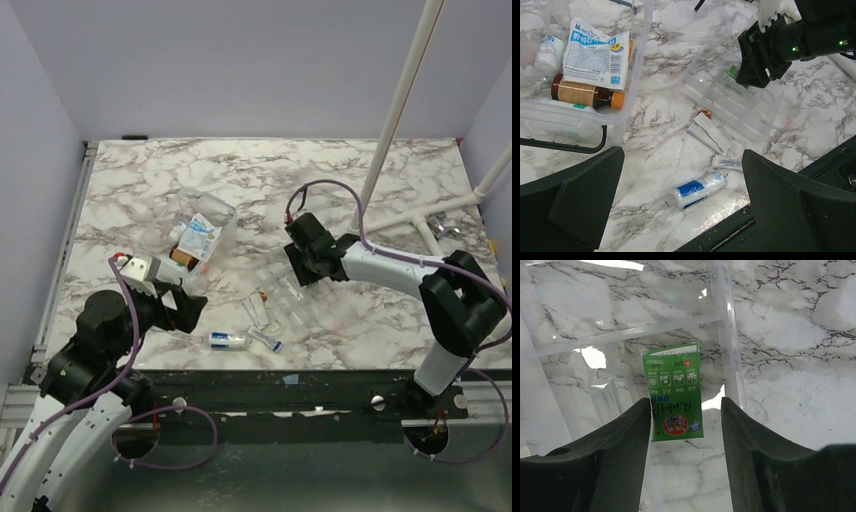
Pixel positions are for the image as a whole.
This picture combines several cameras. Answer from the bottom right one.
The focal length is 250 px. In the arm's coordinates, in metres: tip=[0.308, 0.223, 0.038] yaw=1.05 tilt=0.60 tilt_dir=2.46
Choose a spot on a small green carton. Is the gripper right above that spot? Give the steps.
Small green carton: at (673, 381)
Where the gripper would land: (685, 403)
Offset right in the image ≈ -0.007 m
Offset up in the image ≈ 0.014 m
Image right, in the arm's axes = (cos(yaw), sin(yaw)) = (cos(1.05), sin(1.05)) = (0.498, 0.867)
Image up, in the arm's axes = (-sin(yaw), cos(yaw)) = (-0.867, 0.498)
Move = offset right × image right + offset up × image up = -0.007 × (0.498, 0.867) + 0.014 × (-0.867, 0.498) = (-0.016, 0.001) m
New position = tip + move = (0.308, 0.223) + (-0.016, 0.001) = (0.292, 0.224) m
Distance to move = √((-0.016)² + 0.001²) = 0.016 m
Lined up (within 0.02 m)? 0.016 < 0.02, so yes
